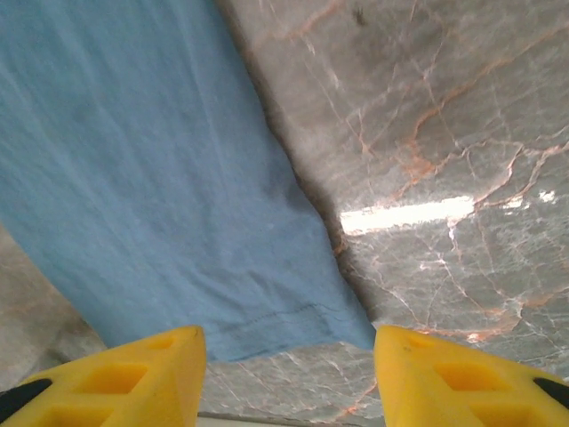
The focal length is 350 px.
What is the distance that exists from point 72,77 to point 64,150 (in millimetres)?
44

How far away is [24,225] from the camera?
235 mm

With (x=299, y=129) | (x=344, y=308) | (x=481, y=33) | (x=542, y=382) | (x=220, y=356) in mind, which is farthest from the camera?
(x=220, y=356)

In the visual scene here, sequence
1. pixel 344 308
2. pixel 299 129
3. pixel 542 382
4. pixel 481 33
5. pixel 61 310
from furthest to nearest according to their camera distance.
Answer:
1. pixel 61 310
2. pixel 344 308
3. pixel 299 129
4. pixel 481 33
5. pixel 542 382

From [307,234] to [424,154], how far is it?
0.212ft

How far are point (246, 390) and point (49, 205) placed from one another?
0.591ft

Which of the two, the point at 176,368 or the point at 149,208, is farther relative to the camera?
the point at 149,208

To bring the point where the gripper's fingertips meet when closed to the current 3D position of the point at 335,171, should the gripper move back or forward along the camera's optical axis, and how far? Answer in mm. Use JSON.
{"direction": "forward", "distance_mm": 60}

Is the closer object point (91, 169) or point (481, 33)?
point (481, 33)

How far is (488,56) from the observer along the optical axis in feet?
0.39

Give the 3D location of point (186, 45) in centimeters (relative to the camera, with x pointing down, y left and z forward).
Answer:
(-7.1, 4.4, 14.8)

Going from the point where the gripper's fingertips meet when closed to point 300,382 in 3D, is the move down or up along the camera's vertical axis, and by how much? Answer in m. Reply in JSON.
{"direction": "down", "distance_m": 0.076}

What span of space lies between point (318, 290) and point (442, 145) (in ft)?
0.30

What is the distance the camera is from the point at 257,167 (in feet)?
0.54

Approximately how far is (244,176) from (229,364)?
14.0cm

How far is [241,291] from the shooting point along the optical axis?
0.663ft

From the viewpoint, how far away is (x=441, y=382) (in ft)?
0.21

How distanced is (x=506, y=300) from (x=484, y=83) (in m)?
0.10

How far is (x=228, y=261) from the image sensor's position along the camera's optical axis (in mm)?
195

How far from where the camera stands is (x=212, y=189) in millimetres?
177

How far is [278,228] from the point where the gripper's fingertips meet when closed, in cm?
8.5

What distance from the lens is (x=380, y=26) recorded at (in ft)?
0.41

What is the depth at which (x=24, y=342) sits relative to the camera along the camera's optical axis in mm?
310

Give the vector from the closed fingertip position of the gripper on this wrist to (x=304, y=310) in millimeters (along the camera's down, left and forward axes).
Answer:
(20, -9, 97)

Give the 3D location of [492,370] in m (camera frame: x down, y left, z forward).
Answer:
(0.031, -0.040, 0.067)

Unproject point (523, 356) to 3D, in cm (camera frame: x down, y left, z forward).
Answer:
(7.0, -11.3, 16.6)

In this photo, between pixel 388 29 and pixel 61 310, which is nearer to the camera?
pixel 388 29
